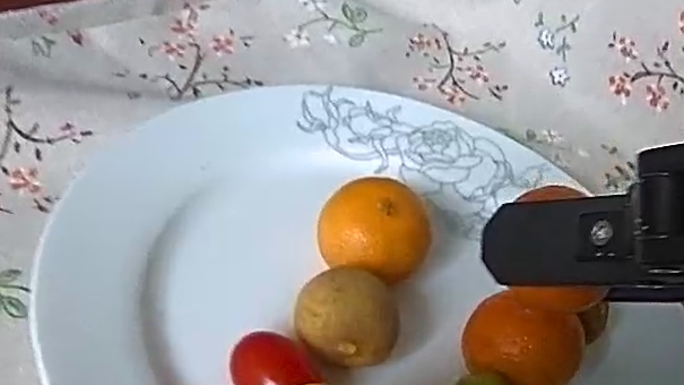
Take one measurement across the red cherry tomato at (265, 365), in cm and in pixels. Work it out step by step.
Physical size ≈ 2.0 cm
Edges: (231, 380), (304, 350)
Size in pixels = √((304 − 231)² + (380 − 350)²) = 79 px
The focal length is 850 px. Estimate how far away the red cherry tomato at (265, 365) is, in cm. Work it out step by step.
Distance = focal length × physical size / size in pixels = 850 × 2.0 / 79 = 21.5 cm
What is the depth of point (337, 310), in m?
0.222
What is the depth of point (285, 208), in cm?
27.7
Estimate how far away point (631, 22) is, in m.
0.333
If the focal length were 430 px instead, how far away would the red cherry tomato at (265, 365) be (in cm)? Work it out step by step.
Distance = focal length × physical size / size in pixels = 430 × 2.0 / 79 = 10.9 cm
